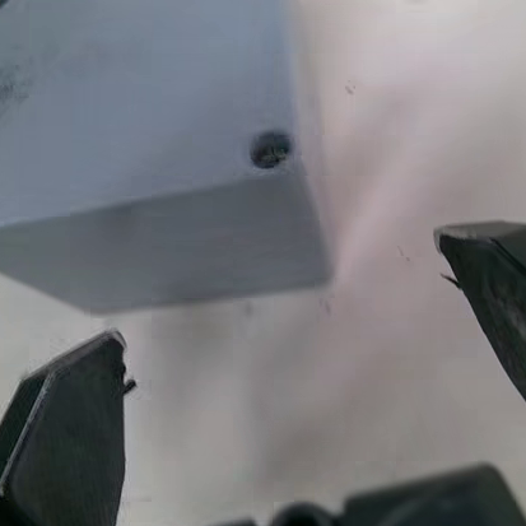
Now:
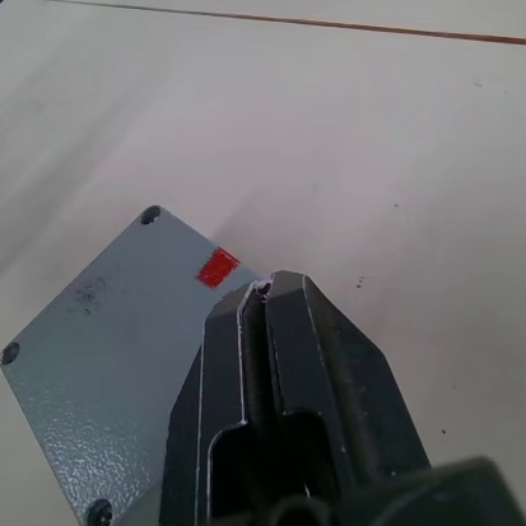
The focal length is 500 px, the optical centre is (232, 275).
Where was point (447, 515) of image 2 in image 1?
on the gripper
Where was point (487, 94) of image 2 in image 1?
out of view
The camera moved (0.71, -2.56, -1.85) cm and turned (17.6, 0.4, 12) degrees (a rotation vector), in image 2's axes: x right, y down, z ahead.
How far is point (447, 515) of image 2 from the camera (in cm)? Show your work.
Same point in image 1: it moves with the camera, so can't triangulate
Depth ~ 4.7 cm
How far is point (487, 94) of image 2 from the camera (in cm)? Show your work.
Same point in image 1: out of view, so can't triangulate
Depth ~ 20.9 cm
